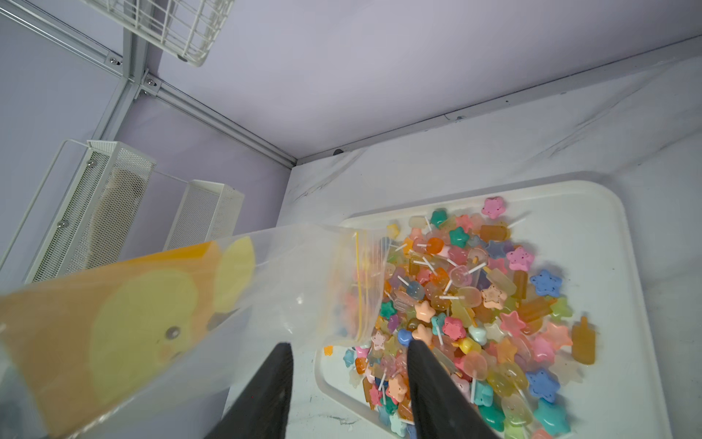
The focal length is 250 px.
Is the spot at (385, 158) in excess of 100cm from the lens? No
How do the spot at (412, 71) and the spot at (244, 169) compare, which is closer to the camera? The spot at (412, 71)
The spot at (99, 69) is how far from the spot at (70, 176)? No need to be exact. 20cm
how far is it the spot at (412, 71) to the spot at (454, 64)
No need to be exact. 6cm
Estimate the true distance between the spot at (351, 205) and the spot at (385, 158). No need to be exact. 10cm
